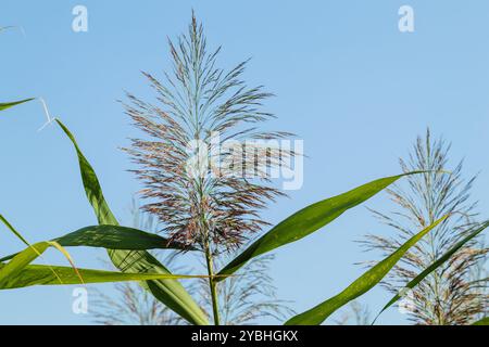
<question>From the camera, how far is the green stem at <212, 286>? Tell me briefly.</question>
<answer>The green stem at <212, 286> sits about 1.45 metres away.</answer>
